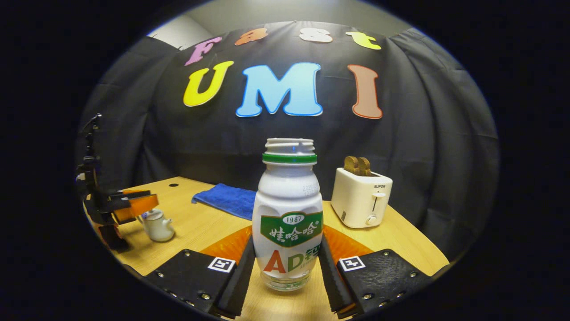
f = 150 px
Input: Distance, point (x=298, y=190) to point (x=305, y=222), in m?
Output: 0.025 metres
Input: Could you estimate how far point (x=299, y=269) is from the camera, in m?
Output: 0.092 metres
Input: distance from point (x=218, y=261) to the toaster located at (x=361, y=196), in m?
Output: 0.346 metres
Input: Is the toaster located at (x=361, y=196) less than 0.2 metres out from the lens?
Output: no
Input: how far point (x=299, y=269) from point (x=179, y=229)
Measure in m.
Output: 0.345 metres
